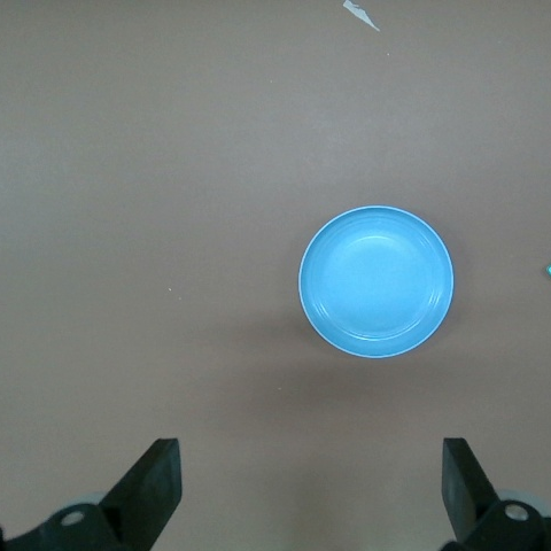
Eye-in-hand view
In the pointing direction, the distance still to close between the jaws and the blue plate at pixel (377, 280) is 42.8cm.
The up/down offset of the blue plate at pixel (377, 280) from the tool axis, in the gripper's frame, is 2.5cm up.
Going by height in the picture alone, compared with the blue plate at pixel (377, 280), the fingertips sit lower.
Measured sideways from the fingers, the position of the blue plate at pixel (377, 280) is 5.7cm right.
